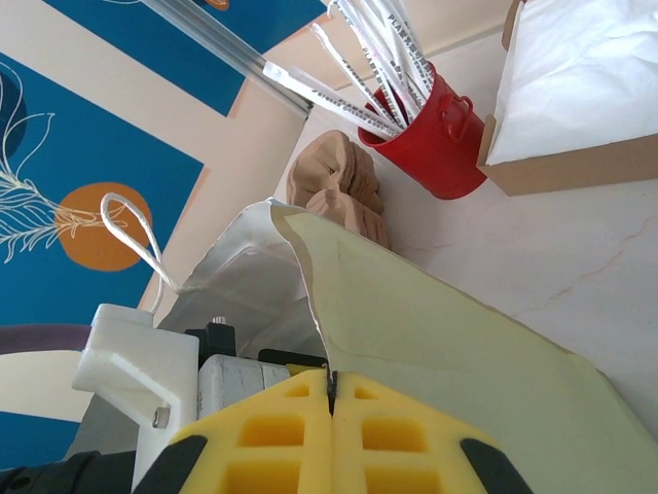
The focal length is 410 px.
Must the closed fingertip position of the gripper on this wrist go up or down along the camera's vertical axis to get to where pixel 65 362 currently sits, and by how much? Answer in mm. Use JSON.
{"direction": "down", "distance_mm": 172}

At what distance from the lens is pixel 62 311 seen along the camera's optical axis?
2.298ft

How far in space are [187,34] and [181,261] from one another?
1.446 feet

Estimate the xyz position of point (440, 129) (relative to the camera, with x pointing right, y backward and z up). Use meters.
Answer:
(0.103, -0.366, 0.107)

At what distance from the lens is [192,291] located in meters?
0.164

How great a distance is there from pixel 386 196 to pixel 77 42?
0.590 meters

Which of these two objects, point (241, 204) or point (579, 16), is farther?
point (241, 204)

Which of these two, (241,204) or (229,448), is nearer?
(229,448)

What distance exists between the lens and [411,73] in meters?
0.388

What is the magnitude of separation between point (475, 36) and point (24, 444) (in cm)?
96.5

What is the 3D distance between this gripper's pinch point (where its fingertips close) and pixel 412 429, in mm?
27

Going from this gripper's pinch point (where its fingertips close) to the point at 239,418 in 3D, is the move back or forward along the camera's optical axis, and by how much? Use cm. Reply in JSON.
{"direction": "back", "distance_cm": 2.4}

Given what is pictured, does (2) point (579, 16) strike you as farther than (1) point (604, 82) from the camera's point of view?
Yes

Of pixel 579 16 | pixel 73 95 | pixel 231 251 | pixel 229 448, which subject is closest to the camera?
pixel 229 448

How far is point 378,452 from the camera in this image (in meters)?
0.061

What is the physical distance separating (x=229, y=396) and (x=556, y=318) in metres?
0.289

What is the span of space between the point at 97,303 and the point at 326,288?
743 mm

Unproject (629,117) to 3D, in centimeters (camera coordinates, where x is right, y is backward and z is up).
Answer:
(21.2, -28.0, 9.0)

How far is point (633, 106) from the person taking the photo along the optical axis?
0.926 feet

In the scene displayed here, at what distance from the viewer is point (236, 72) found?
32.82 inches

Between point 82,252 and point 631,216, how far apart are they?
778mm

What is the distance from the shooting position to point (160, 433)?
0.107 metres

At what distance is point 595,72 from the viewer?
0.315 meters

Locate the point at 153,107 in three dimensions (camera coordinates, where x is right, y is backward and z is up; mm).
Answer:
(-324, -751, 261)

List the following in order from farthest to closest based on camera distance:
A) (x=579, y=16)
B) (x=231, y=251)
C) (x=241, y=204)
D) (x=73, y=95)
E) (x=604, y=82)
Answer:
(x=241, y=204), (x=73, y=95), (x=579, y=16), (x=604, y=82), (x=231, y=251)

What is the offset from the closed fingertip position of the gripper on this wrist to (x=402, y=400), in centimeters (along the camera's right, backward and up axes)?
(1.3, 1.8, 0.5)

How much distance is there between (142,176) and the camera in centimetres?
75.3
